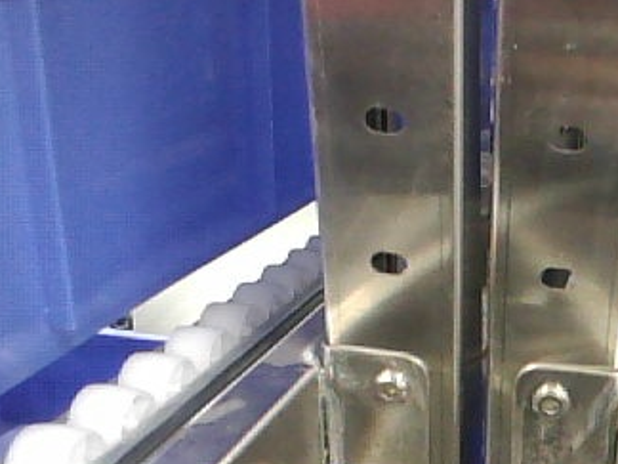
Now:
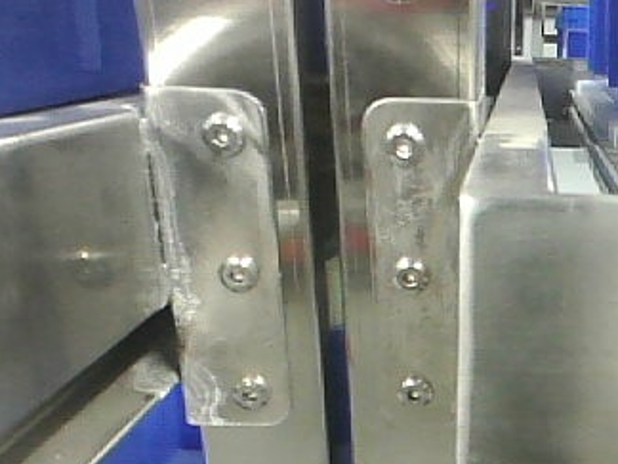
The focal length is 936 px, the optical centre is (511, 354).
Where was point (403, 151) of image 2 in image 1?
[549, 409]
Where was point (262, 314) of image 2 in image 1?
out of view
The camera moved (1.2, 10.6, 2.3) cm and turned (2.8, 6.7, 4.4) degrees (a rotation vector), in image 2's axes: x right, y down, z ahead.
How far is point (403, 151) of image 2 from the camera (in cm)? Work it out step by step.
Same point in image 1: (549, 409)
Lens distortion: small
Corrected for the turn = (549, 409) rotated by (-2.8, -6.7, -4.4) degrees = (445, 456)
Shift in y = 456 - 151 = 305 px
Pixels from centre = 456 - 354 = 102 px
Depth = (focal length * move down - pixels from centre * move ahead) / shift = (936 * 10.6 - 102 * 2.3) / 305 = (9921.6 - 234.6) / 305 = 9687 / 305 = 31.8 cm
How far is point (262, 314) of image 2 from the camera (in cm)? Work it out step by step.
Same point in image 1: out of view, so can't triangulate
Depth ≈ 33.7 cm
